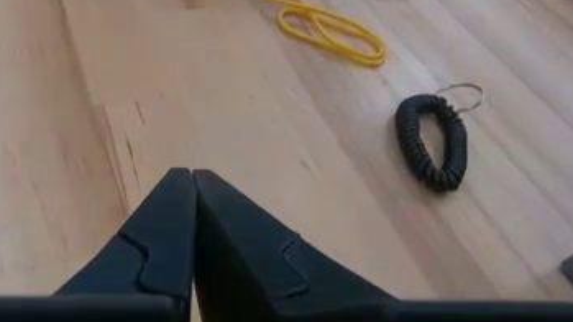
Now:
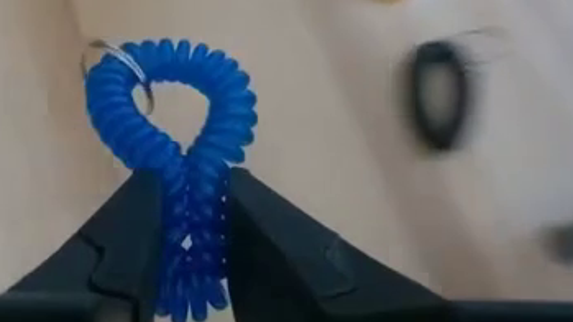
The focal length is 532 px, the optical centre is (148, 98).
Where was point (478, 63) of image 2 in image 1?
[463, 110]
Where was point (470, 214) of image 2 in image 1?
[482, 249]
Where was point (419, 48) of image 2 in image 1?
[404, 101]
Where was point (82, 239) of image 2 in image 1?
on the gripper
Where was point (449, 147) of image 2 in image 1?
[448, 185]
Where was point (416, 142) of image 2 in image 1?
[416, 184]
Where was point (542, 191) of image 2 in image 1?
[551, 225]
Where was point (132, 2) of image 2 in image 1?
[134, 74]
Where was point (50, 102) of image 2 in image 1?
[61, 159]
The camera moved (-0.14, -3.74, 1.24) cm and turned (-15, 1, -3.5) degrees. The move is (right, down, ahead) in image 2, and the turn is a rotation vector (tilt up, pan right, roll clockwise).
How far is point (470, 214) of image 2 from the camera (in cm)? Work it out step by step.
Same point in image 1: (482, 249)
Lens distortion: small
Without the rotation = (482, 249) rotated by (15, -1, 3.5) degrees = (450, 124)
Disparity in y = 124 - 214 = -90 px
Pixels from centre = 124 - 98 = 26 px
Depth = (focal length * move down - pixels from centre * move ahead) / disparity = (532 * (-3.74) - 26 * 1.24) / (-90) = (-1989.68 - 32.24) / (-90) = -2021.92 / (-90) = 22.5 cm
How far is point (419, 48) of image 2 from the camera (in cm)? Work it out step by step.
Same point in image 1: (404, 101)
Lens distortion: small
Without the rotation = (404, 101) rotated by (15, -1, 3.5) degrees = (404, -25)
Disparity in y = -25 - 48 = -73 px
Pixels from centre = -25 - 98 = -123 px
Depth = (focal length * move down - pixels from centre * move ahead) / disparity = (532 * (-3.74) - (-123) * 1.24) / (-73) = (-1989.68 - (-152.52)) / (-73) = -1837.16 / (-73) = 25.2 cm
